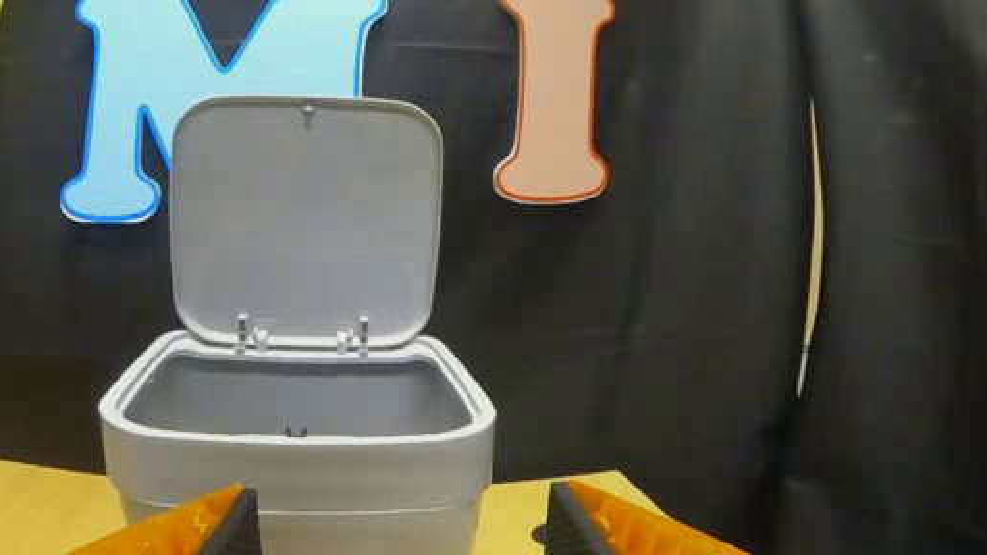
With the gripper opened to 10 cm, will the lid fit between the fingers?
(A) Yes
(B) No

B

